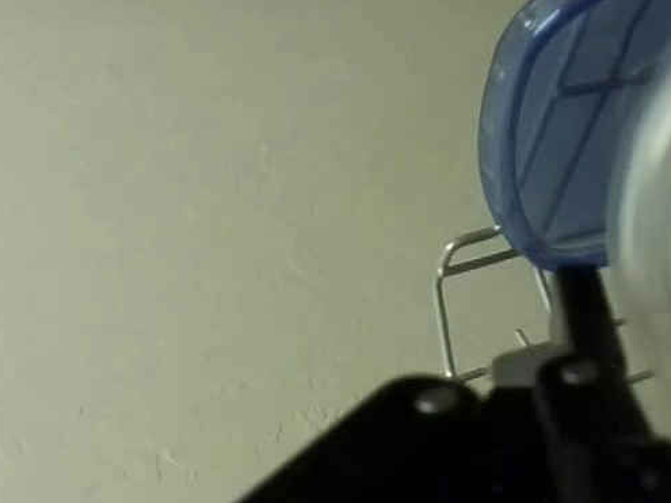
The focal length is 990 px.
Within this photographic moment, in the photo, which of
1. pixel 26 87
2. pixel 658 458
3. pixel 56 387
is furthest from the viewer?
pixel 26 87

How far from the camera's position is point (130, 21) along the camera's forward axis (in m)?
0.78

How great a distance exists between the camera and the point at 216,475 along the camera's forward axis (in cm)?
55.9

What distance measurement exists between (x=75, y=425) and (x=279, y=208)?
20.0 centimetres

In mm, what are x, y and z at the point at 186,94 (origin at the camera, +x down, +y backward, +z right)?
(-113, -739, -104)

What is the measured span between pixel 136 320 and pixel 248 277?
0.07m

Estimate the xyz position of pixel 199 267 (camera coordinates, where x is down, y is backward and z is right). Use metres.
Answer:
(0.010, -0.642, -0.082)

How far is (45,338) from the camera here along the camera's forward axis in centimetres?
59.5

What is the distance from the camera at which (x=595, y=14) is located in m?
0.35

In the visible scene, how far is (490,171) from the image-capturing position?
39.5 cm

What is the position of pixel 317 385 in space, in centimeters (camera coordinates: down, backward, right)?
(8.0, -60.3, -0.9)

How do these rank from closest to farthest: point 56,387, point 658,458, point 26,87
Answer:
1. point 658,458
2. point 56,387
3. point 26,87

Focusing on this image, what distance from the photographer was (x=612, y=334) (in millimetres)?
137

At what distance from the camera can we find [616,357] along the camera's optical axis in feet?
0.43

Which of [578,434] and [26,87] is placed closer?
[578,434]

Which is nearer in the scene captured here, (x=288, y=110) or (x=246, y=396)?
(x=246, y=396)

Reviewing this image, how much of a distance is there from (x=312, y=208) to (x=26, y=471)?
0.25 meters

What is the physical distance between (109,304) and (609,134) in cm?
33.4

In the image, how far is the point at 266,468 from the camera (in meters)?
0.57

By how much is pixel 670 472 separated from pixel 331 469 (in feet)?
0.12

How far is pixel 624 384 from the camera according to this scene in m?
0.12

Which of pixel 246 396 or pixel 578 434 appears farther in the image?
pixel 246 396

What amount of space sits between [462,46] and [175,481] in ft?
1.49
